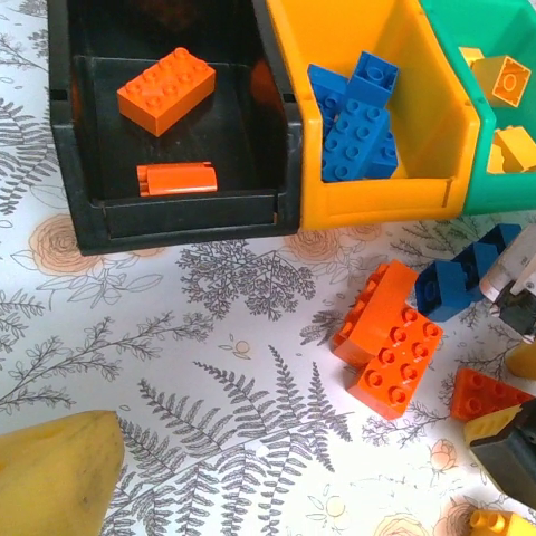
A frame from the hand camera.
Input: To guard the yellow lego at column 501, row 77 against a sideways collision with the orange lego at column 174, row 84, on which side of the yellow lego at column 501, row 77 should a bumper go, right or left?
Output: left
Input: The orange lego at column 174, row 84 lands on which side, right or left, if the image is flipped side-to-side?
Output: right
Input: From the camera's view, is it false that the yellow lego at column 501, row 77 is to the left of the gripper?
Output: yes
